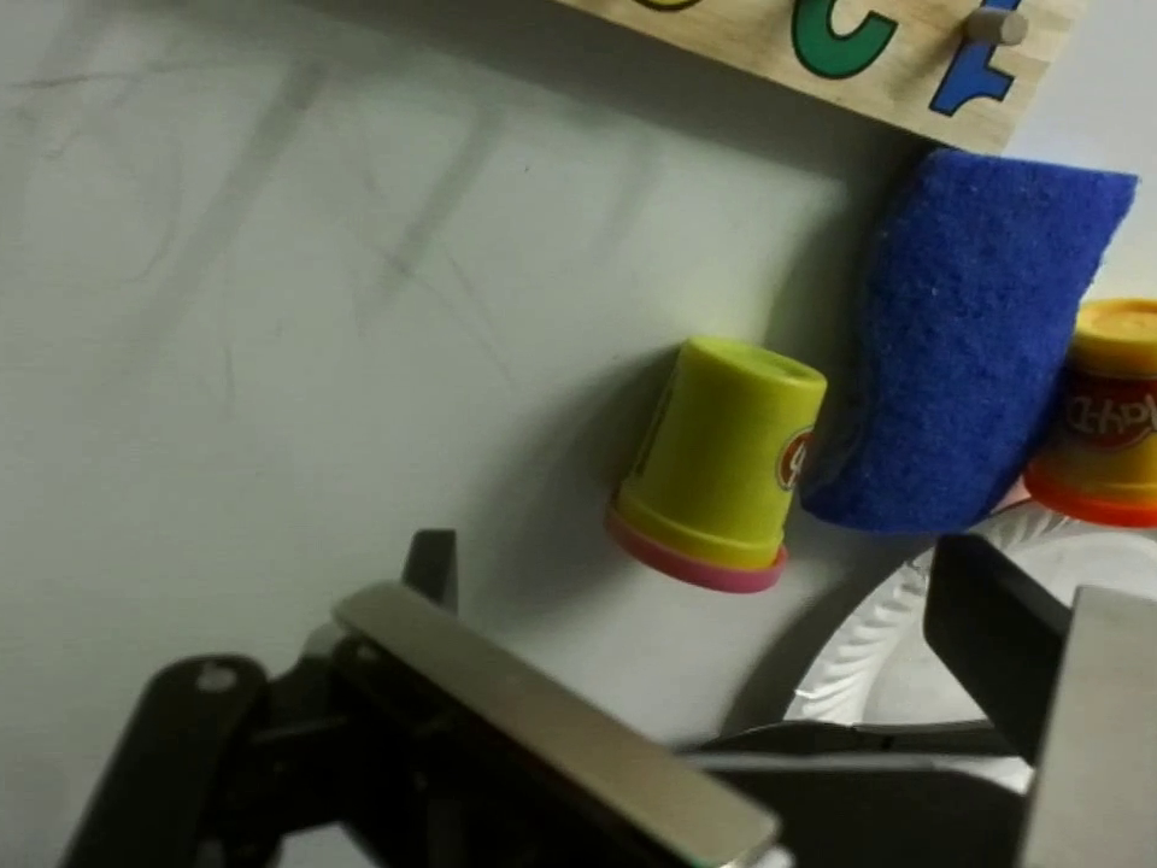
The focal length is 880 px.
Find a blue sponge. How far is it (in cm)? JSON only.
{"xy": [961, 350], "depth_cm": 23.5}
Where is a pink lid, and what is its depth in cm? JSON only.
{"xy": [693, 568], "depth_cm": 21.9}
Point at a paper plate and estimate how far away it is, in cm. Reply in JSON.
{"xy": [862, 638], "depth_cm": 31.5}
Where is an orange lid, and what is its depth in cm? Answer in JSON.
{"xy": [1137, 502], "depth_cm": 24.9}
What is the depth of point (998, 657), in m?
0.140
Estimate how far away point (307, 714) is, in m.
0.109
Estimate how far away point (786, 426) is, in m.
0.214
